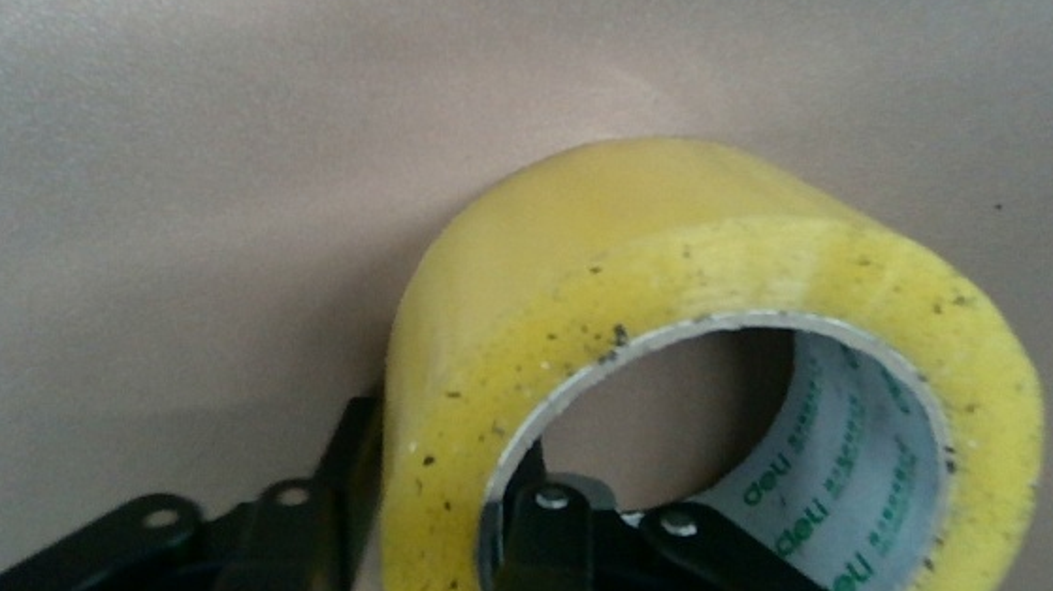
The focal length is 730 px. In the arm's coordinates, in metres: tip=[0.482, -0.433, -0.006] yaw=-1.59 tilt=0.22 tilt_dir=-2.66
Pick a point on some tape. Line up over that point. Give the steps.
Tape: pixel (890, 477)
Going straight down, the gripper lands at: (438, 470)
Offset right in the image ≈ 0.084 m
Offset up in the image ≈ 0.016 m
Image right, in the arm's axes = (cos(yaw), sin(yaw)) = (cos(-1.59), sin(-1.59)) = (-0.019, -1.000)
Image up, in the arm's axes = (-sin(yaw), cos(yaw)) = (1.000, -0.019)
Move = offset right · image right + offset up · image up = 0.084 · (-0.019, -1.000) + 0.016 · (1.000, -0.019) = (0.014, -0.084) m
Target = tip + move = (0.482, -0.433) + (0.014, -0.084) = (0.496, -0.517) m
Distance to move = √(0.014² + (-0.084)²) = 0.085 m
Lined up before the move (within 0.02 m)? 0.085 ≥ 0.02, so no
